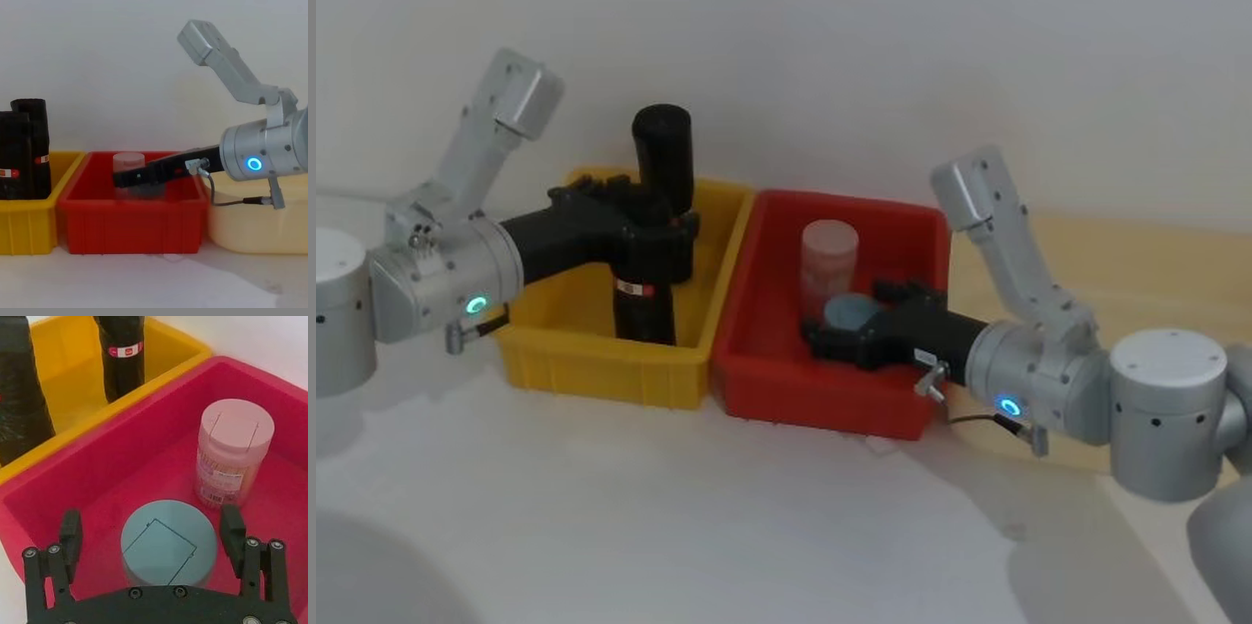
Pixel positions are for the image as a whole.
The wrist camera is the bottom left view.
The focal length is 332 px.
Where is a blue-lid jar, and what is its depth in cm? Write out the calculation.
Position in the image: (169, 552)
Edges: (121, 542), (216, 542)
Size in pixels = 216 - 121 = 95 px
True size ≈ 4.7 cm
Distance = focal length · true size / size in pixels = 332 · 4.7 / 95 = 16.4 cm
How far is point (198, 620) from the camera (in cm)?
10.0
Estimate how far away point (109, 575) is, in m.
0.239
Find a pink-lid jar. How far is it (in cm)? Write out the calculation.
Position in the image: (231, 453)
Edges: (197, 447), (263, 458)
Size in pixels = √((263 - 197)² + (458 - 447)²) = 67 px
True size ≈ 4.5 cm
Distance = focal length · true size / size in pixels = 332 · 4.5 / 67 = 22.3 cm
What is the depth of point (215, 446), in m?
0.220
